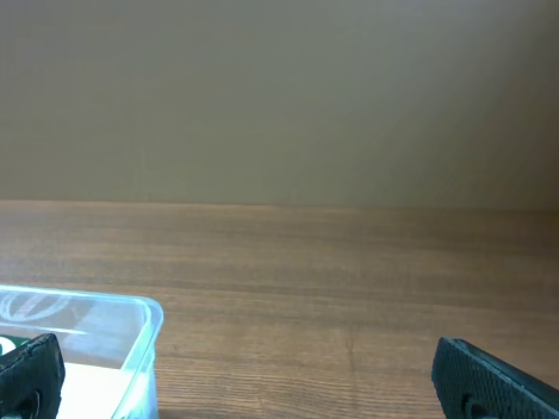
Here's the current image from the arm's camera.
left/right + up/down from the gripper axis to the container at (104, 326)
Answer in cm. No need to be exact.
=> left by 11 centimetres and down by 11 centimetres
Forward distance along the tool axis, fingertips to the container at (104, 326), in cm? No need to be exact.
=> 14 centimetres
